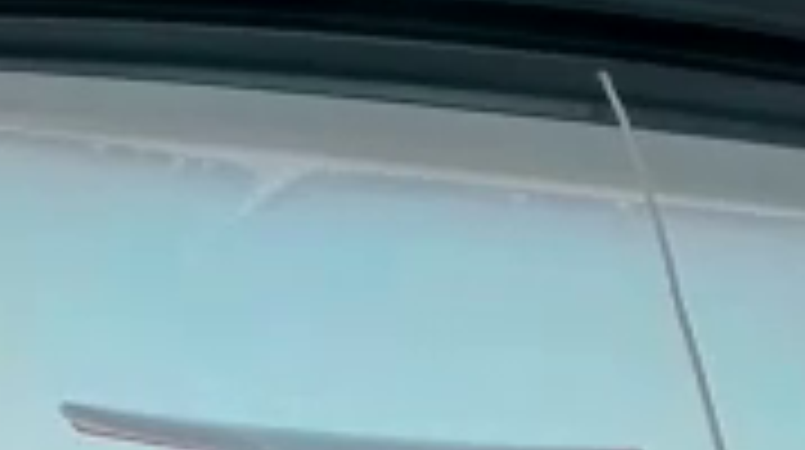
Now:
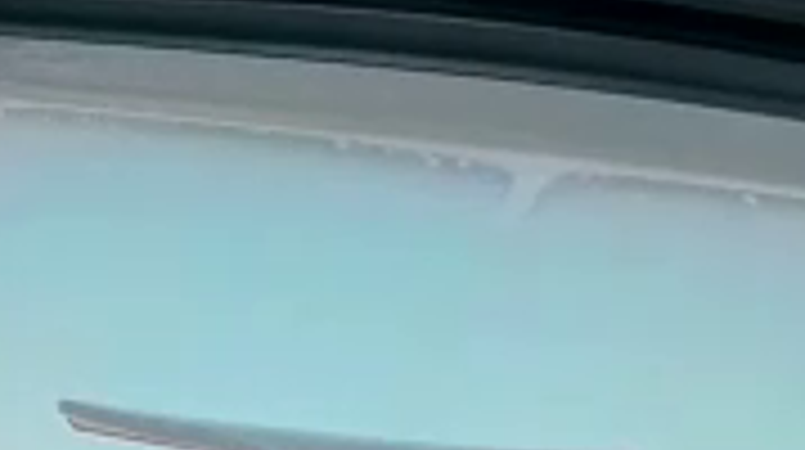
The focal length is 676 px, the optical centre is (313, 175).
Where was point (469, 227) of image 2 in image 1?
[188, 236]
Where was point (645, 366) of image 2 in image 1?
[312, 393]
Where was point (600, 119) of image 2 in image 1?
[337, 121]
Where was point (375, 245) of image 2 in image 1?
[87, 254]
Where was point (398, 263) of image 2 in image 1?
[101, 272]
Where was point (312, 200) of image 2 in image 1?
[49, 207]
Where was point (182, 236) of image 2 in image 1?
out of view
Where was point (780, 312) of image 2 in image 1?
[509, 339]
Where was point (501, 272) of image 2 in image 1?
[199, 284]
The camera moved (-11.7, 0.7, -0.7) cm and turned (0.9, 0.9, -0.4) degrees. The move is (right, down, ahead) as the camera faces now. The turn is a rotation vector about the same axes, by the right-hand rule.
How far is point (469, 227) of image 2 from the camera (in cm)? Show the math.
Match in image 1: (188, 236)
Lens distortion: small
Without the rotation = (188, 236) rotated by (-0.9, -0.9, 0.4) degrees = (176, 246)
Shift in x = 176 - 469 = -293 px
Pixels from centre = 176 - 313 = -137 px
Depth = (focal length * move right - pixels from centre * move ahead) / shift = (676 * (-11.7) - (-137) * (-0.7)) / (-293) = (-7909.2 - 95.9) / (-293) = -8005.1 / (-293) = 27.3 cm
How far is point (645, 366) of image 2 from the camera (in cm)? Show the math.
Match in image 1: (312, 393)
Lens distortion: too large to triangulate
Estimated depth ≈ 21.3 cm
